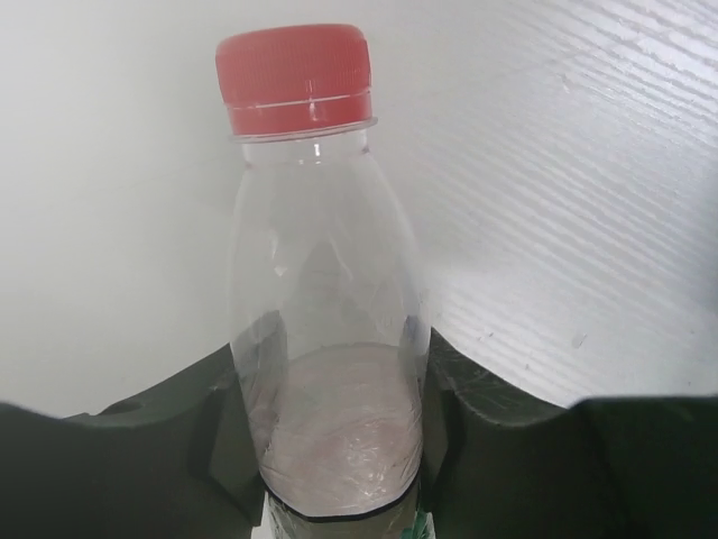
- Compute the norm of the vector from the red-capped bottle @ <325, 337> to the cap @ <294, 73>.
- I get 61 mm.
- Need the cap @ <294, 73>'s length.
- I make the cap @ <294, 73> about 36 mm.
